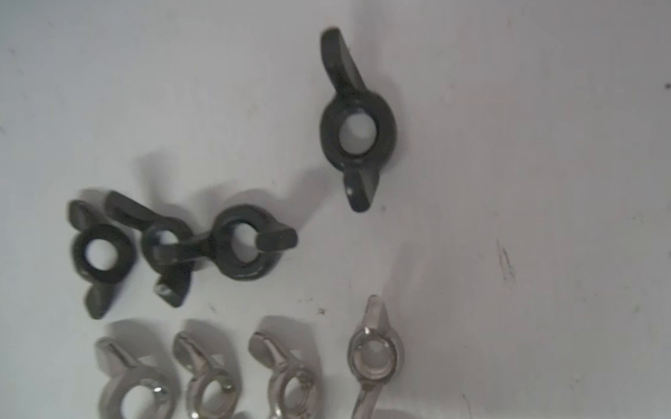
Q1. please estimate depth for the point at 26,238
(in centimetres)
A1. The estimated depth of the point at 26,238 from the camera is 12.6 cm.

Q2. In the actual world, the point at 7,17 is how far from the point at 126,286? (in centimetres)
A2. Between the point at 7,17 and the point at 126,286, the distance is 8.3 cm.

Q3. Quick one: depth of the point at 285,405? (in centimetres)
A3. The camera is separated from the point at 285,405 by 10.7 cm.

Q4. Does the point at 7,17 sit beyond the 6 cm mark from the camera? Answer yes or no.
A4. Yes

Q5. What distance separates the point at 263,284 from the camera? (in centimetres)
A5. The estimated depth of the point at 263,284 from the camera is 11.4 cm.

Q6. Check whether the distance from the camera to the point at 126,286 is below 20 cm. Answer yes or no.
A6. Yes

Q7. how about the point at 171,269, is it farther than 20 cm from the camera
Answer yes or no.
A7. No

